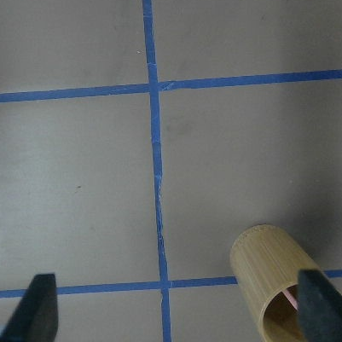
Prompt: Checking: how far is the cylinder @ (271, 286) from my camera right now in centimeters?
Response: approximately 35.5 centimeters

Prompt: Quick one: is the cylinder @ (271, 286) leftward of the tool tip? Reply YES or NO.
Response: NO

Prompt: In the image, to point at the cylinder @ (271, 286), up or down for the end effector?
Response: down

